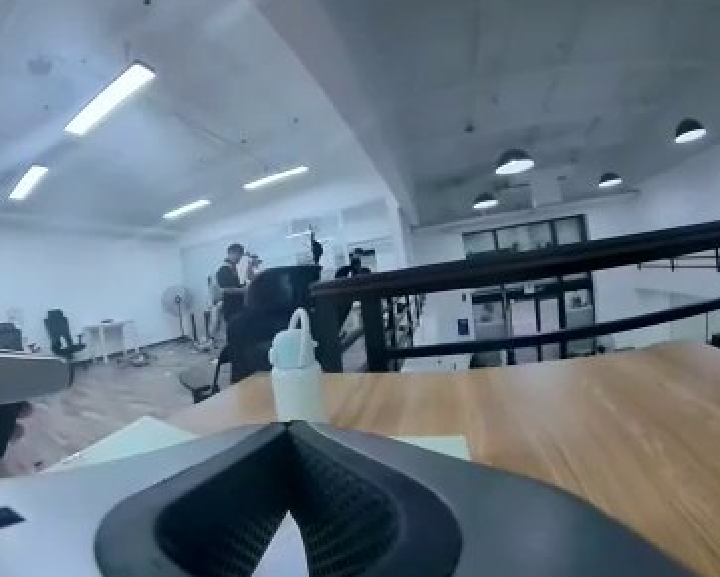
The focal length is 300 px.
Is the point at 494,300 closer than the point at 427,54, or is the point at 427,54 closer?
the point at 427,54

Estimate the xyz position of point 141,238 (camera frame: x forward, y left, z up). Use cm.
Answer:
(494.5, 431.5, 98.5)

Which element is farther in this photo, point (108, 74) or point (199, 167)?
point (199, 167)

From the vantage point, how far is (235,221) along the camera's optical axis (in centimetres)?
524.5

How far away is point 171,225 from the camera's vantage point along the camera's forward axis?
5.25m

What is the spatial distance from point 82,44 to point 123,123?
1253 millimetres

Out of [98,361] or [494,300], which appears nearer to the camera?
[98,361]

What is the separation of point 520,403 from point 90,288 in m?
6.21

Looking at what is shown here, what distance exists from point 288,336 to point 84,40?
10.802ft

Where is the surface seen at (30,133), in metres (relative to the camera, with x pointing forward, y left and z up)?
(1.911, 3.686, 1.807)

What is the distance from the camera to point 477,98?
342.0cm

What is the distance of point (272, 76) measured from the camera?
2923 millimetres

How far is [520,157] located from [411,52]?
6.278 ft

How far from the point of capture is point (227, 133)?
11.874 ft

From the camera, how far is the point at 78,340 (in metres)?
3.78

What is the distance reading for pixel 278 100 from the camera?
10.915ft

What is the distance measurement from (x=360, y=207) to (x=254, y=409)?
4907mm

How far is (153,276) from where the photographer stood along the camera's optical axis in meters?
5.06

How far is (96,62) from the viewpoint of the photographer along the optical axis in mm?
1699

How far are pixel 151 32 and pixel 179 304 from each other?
15.349ft

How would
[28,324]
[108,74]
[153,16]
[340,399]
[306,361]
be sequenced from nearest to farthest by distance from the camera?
[306,361], [340,399], [153,16], [108,74], [28,324]

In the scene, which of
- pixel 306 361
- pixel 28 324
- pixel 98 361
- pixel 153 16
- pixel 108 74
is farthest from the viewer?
pixel 98 361

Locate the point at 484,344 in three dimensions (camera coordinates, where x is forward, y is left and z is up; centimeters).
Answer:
(85.2, -35.8, -15.7)
